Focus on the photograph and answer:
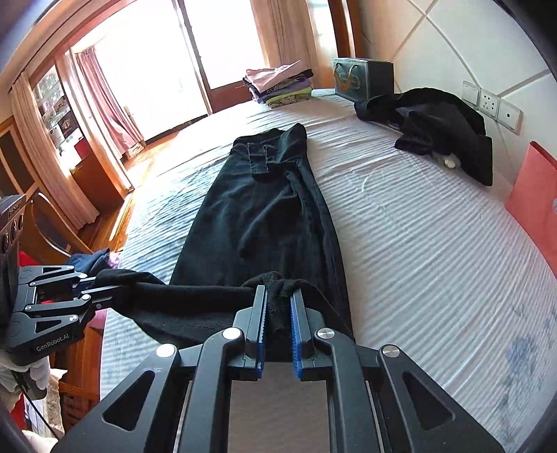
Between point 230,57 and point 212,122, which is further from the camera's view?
point 230,57

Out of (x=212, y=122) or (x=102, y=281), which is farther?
(x=212, y=122)

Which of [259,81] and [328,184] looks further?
[259,81]

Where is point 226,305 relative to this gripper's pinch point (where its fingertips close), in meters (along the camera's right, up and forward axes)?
(-0.037, -0.013, 0.011)

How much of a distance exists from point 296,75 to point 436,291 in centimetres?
84.1

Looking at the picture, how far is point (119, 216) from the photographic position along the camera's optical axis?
1959 mm

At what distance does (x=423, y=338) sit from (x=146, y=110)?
4.71 m

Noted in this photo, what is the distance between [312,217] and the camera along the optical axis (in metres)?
0.28

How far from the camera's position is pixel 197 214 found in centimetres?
34.3

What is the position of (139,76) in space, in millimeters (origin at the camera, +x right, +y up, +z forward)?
(-2588, 2988, 2547)

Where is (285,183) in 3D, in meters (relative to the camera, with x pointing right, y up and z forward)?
(0.015, 0.085, 0.348)

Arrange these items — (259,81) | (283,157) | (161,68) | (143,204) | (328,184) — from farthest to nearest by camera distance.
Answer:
(161,68) > (259,81) > (143,204) > (283,157) > (328,184)

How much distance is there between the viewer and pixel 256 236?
0.28 m

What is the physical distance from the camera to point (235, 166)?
430 mm

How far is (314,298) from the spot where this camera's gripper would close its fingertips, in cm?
2.3

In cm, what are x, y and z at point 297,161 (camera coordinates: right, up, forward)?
(3.7, 13.5, 37.6)

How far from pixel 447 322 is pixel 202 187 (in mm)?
473

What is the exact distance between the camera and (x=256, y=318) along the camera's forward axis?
0.08 m

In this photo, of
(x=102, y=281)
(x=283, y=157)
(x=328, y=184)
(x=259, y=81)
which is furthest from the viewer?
(x=259, y=81)

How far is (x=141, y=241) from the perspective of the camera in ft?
1.15

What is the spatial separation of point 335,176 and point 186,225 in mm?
273

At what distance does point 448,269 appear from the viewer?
0.20 m

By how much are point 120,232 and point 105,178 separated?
2.428ft

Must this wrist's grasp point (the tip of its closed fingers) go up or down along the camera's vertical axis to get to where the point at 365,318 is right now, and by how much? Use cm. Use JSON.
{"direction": "down", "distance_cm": 4.8}

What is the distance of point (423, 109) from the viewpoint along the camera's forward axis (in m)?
0.32

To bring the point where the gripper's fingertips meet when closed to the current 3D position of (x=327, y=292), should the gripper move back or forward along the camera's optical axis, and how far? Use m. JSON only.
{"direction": "forward", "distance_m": 0.083}

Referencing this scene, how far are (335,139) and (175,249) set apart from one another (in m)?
0.42
